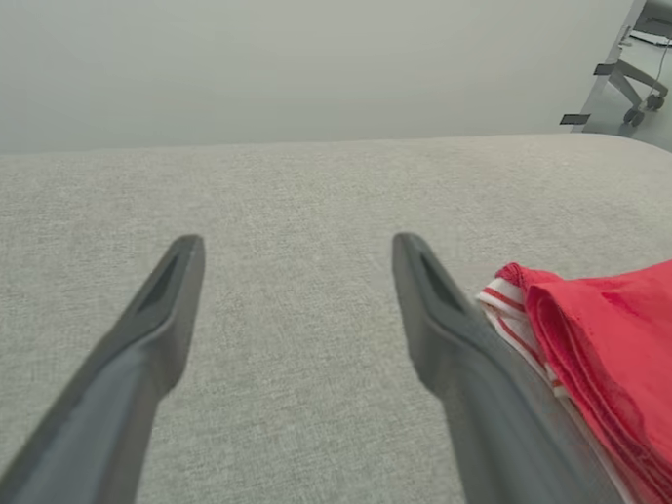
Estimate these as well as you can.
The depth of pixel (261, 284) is 260mm.
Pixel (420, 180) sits 397mm from the camera.
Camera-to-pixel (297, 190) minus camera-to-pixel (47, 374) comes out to 155mm.
